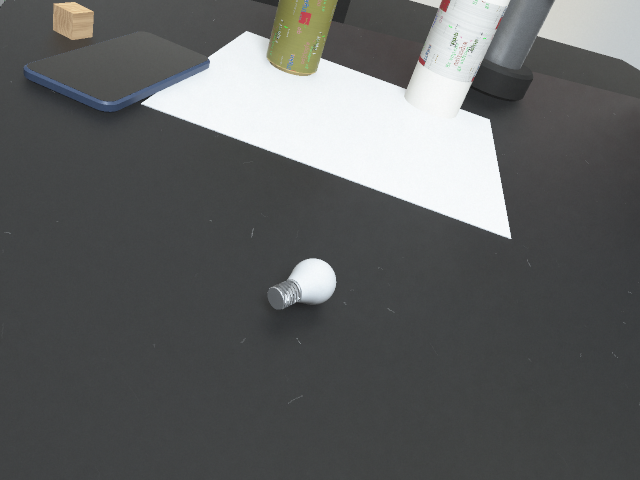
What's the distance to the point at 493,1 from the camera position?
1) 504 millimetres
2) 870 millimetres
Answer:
1) 504 millimetres
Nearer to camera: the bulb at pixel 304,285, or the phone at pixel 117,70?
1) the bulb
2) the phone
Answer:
1) the bulb
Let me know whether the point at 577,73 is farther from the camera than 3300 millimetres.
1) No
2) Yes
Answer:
2) Yes
